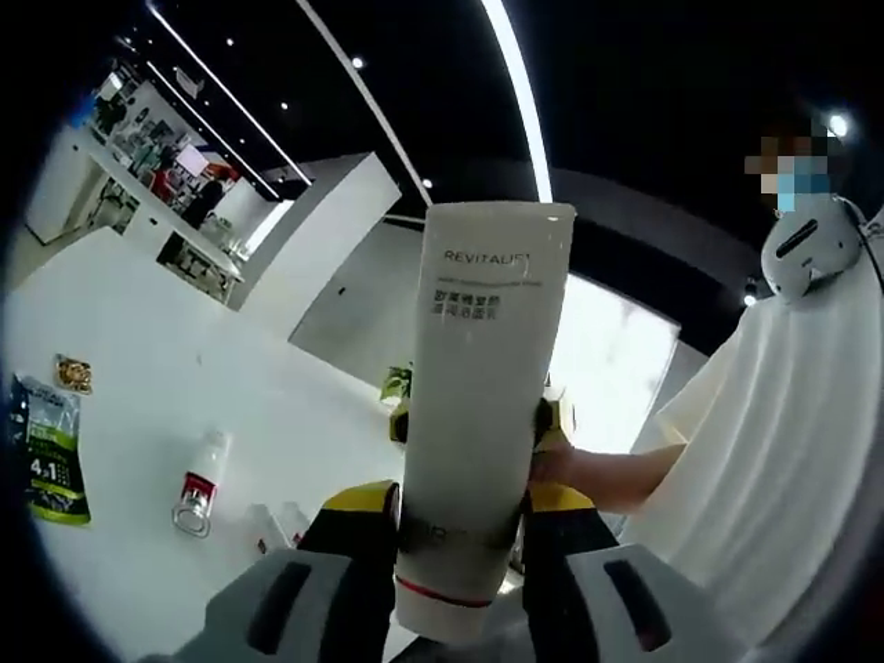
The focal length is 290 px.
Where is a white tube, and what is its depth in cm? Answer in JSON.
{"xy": [495, 256], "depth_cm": 7.3}
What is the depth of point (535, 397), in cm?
8.2
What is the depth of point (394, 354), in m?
2.998
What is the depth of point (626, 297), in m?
2.638
